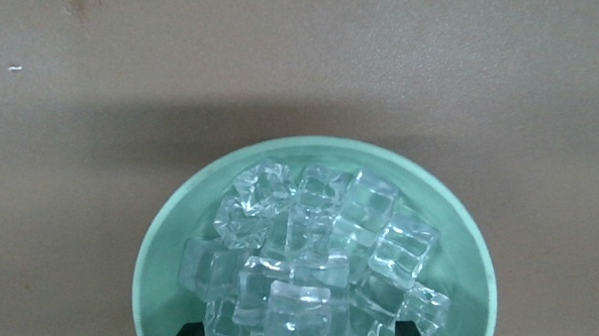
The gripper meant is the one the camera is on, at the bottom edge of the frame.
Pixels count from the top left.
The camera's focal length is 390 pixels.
[INFO] axial distance tip to the ice @ x=312, y=272: 0.014m
[INFO] lateral correction for the ice @ x=312, y=272: right 0.005m
